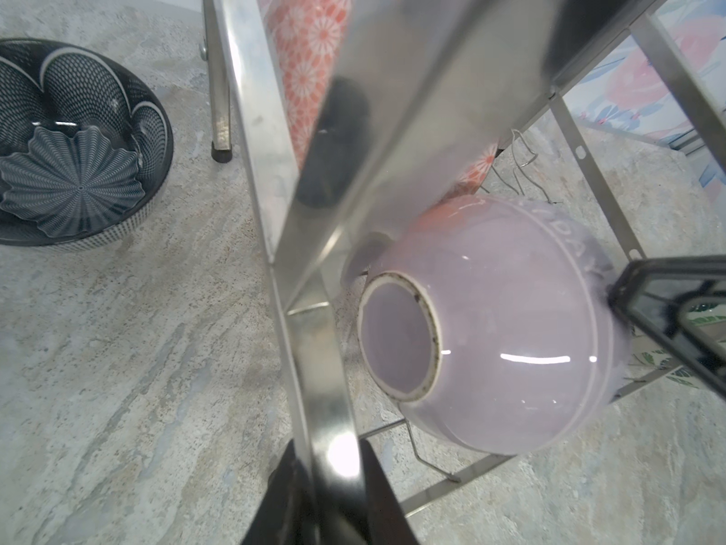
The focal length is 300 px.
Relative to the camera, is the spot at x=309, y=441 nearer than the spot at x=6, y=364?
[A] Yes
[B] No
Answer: A
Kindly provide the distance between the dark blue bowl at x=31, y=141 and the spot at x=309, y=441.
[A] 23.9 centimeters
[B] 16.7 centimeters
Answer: A
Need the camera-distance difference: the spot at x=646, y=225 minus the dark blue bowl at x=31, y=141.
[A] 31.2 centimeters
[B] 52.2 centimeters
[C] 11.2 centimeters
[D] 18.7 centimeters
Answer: A
